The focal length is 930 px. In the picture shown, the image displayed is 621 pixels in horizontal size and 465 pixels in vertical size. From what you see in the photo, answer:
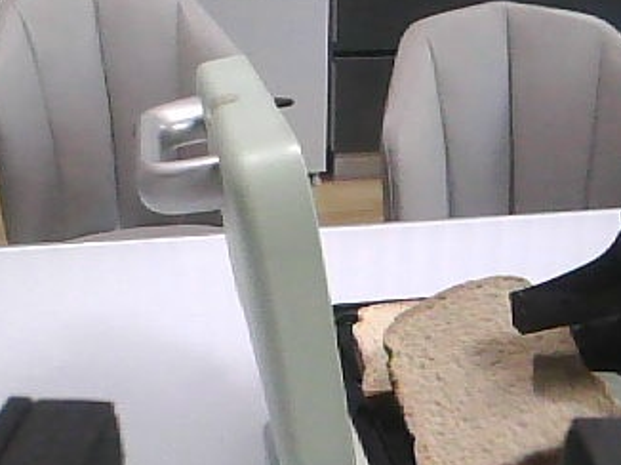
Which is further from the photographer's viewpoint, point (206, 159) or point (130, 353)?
point (130, 353)

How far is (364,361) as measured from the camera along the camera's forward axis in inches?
21.74

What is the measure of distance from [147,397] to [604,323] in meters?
0.330

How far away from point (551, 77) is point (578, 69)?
0.042 meters

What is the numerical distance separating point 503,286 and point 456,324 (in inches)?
1.62

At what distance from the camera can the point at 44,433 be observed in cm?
9.5

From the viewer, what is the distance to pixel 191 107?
514 mm

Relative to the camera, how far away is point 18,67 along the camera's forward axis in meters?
1.602

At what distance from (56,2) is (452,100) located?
2.445ft

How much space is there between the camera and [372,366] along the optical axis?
54.3cm

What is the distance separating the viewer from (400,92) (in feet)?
4.554

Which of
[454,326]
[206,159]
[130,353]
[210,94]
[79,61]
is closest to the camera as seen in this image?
[206,159]

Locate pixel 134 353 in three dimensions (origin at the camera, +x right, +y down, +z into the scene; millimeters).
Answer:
(-135, 93, 719)

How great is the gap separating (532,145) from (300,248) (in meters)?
1.179

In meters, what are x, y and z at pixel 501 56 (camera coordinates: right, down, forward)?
(0.302, -0.278, 1.472)

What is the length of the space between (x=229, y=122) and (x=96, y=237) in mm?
1382

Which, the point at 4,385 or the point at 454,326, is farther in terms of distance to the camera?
the point at 4,385

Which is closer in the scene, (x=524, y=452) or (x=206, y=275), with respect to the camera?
(x=524, y=452)

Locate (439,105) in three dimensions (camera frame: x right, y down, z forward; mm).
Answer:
(197, -194, 1425)

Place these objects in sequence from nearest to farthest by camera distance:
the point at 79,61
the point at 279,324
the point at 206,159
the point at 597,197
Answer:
1. the point at 279,324
2. the point at 206,159
3. the point at 597,197
4. the point at 79,61

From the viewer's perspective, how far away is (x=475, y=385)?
1.610ft

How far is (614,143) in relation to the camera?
1.430 meters

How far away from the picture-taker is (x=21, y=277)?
85.0 cm
